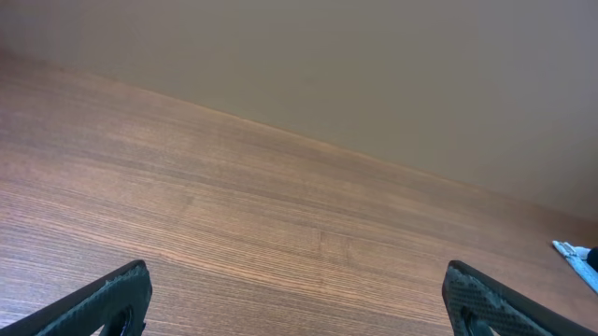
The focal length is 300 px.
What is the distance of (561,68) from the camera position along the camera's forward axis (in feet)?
1.745

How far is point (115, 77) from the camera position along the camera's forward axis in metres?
0.566

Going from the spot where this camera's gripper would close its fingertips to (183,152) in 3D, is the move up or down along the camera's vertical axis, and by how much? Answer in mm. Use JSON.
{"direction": "up", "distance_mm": 57}

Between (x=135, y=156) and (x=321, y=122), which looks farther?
(x=321, y=122)

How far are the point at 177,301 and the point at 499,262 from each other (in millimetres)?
449

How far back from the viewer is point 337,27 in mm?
509

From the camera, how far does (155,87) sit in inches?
22.60

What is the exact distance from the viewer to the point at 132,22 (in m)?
0.515

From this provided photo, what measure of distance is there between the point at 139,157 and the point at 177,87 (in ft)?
0.732

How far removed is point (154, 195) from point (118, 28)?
355 millimetres

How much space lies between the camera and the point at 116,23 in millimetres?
517

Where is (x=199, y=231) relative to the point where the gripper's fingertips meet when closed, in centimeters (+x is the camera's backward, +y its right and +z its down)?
(-23.0, -10.7, 3.3)

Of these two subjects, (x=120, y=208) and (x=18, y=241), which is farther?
(x=120, y=208)

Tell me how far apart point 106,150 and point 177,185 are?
10.9cm

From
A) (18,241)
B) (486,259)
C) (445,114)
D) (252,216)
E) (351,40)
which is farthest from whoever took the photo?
(445,114)

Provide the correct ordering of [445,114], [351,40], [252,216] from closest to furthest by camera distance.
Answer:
[252,216] < [351,40] < [445,114]

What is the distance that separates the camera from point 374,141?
2.032ft

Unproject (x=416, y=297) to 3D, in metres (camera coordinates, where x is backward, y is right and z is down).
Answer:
(-0.340, 0.131, 0.145)

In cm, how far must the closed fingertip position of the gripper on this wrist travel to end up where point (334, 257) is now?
27.1

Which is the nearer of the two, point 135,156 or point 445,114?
point 135,156

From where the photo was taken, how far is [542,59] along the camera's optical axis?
0.525 m

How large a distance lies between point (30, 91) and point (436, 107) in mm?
680

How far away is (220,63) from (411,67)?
1.130 ft

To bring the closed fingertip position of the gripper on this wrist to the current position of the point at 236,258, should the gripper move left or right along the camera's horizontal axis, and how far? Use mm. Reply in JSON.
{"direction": "left", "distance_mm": 63}

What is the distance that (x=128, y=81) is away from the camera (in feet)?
1.868

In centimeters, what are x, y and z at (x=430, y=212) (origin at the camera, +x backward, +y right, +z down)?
(-51.4, 22.2, 7.4)

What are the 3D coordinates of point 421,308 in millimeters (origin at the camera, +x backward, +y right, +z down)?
(-328, 133, 152)
